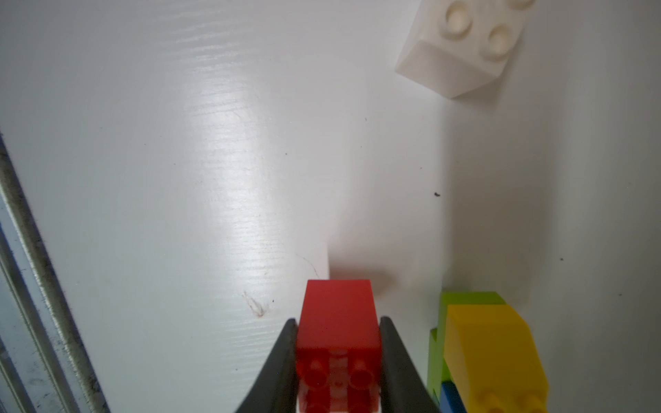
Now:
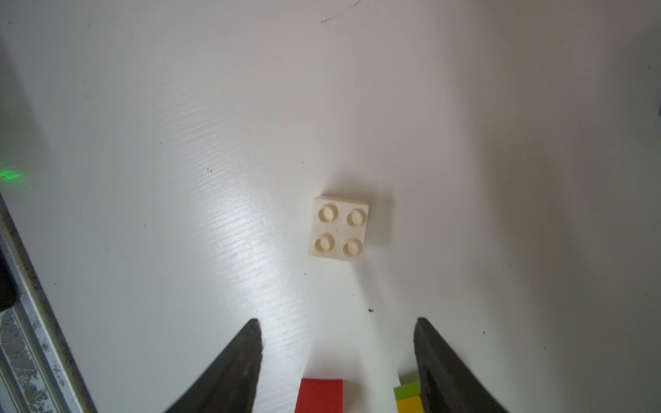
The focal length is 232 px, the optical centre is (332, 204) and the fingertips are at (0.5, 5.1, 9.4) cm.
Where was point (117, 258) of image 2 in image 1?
out of view
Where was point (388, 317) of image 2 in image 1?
[458, 211]
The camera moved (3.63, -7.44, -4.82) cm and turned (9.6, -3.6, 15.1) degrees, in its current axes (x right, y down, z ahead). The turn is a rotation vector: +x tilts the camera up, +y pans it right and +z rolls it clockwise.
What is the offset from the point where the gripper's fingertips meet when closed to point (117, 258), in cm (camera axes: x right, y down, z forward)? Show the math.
In image 1: out of view, so can't triangulate
Estimated depth ≈ 17.0 cm
Right of the camera ≈ -15.8 cm
Down from the camera ≈ 3.7 cm
From the fingertips = (right, down, depth) − fingertips = (-15.8, 3.7, 17.0) − (0.5, 5.1, 9.4) = (-16.3, -1.4, 7.6) cm
If I closed now, would that point be between the fingertips? no
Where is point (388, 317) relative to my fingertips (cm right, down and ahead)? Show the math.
In image 1: (458, 211)
Lens distortion: small
Corrected for the turn = (458, 211) rotated by (-9.6, 3.6, -15.1) degrees = (481, 214)
Disparity in y = 214 − 317 = -103 px
Pixels from centre = 214 − 204 = 10 px
Depth = (focal length × move down − pixels from centre × move ahead) / disparity = (232 × (-7.44) − 10 × (-4.82)) / (-103) = (-1726.08 − (-48.2)) / (-103) = -1677.88 / (-103) = 16.3 cm
Right of the camera ≈ 4.0 cm
Down from the camera ≈ 7.5 cm
From the fingertips = (right, down, depth) − fingertips = (4.0, 7.5, 16.3) − (0.5, 5.1, 9.4) = (3.5, 2.4, 6.9) cm
If I closed now, would that point be between the fingertips? no
